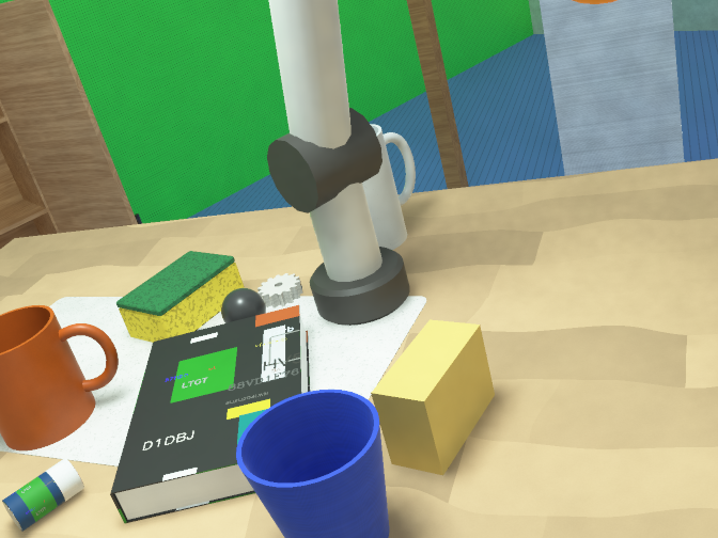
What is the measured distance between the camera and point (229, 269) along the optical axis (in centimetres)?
79.3

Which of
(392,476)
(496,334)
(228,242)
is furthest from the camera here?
(228,242)

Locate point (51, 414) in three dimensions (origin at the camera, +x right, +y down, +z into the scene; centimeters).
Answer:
(-24.4, 11.6, 65.1)

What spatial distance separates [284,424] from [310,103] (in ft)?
0.825

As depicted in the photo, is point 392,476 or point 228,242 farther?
point 228,242

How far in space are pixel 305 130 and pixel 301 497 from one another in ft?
1.005

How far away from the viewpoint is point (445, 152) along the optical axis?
2529 millimetres

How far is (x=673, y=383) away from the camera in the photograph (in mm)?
549

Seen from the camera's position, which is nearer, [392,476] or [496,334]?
[392,476]

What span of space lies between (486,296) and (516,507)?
0.244 metres

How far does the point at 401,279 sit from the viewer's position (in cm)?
71.0

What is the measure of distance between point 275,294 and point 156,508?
0.263 metres

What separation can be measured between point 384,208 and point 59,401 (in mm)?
343

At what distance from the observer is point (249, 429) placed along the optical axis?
18.89 inches

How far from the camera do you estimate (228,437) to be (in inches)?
22.22

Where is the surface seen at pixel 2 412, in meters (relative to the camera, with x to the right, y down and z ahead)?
(-0.280, 0.113, 0.643)

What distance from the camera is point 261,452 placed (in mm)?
485

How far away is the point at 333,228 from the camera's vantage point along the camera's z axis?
683 mm

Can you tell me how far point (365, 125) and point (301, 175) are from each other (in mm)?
68

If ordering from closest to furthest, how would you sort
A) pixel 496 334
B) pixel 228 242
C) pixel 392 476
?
pixel 392 476 → pixel 496 334 → pixel 228 242

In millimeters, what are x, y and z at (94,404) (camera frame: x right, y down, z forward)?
(-223, 114, 695)

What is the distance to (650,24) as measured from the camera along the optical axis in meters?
1.735
